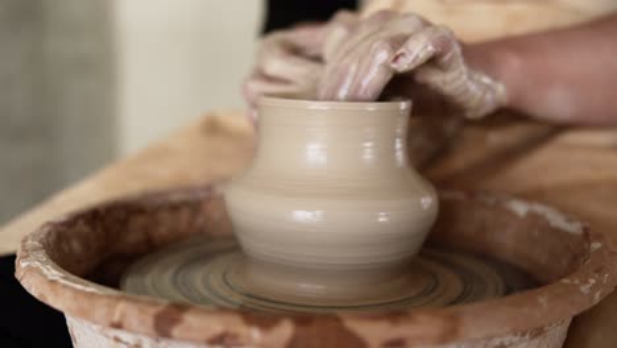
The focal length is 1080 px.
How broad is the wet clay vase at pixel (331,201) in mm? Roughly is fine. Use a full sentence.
Width-wise, the wet clay vase at pixel (331,201) comes in at 145 mm.
